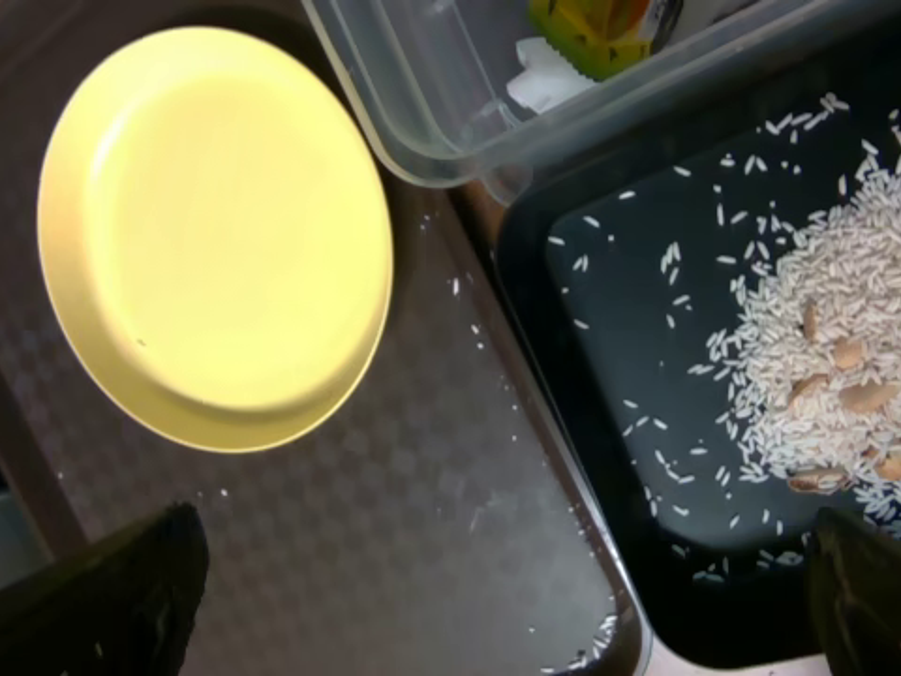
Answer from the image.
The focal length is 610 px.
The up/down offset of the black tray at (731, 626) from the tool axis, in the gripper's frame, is 14 centimetres down.
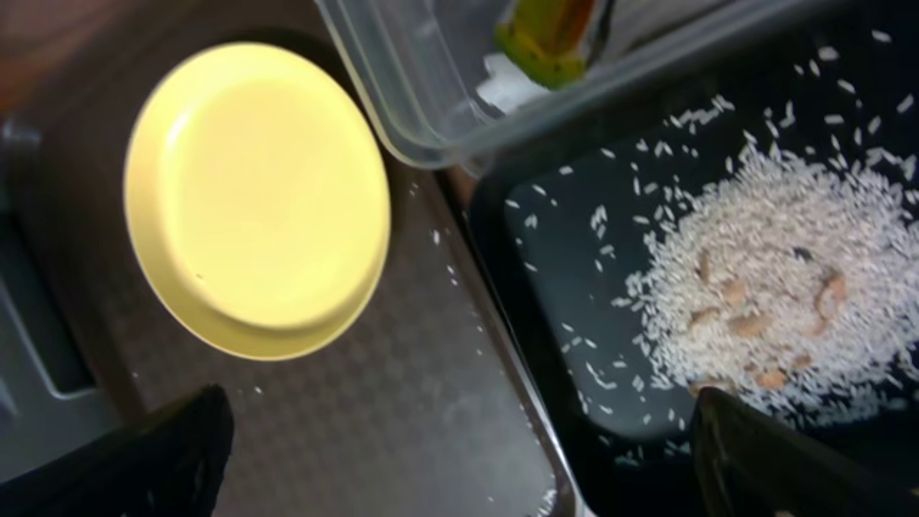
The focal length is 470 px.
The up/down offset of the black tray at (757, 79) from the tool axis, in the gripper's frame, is 6 centimetres up.
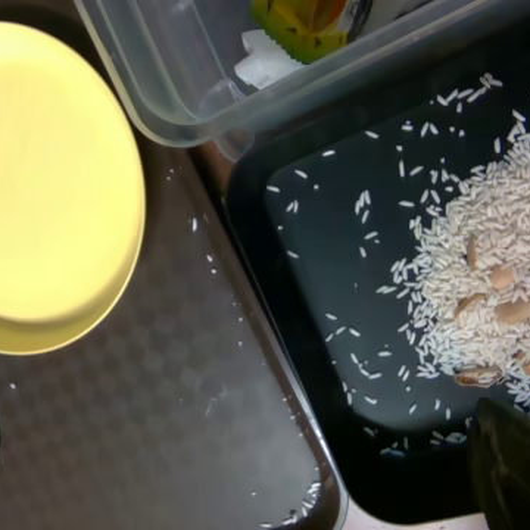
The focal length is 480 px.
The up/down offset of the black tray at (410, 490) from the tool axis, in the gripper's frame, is 14 centimetres down.
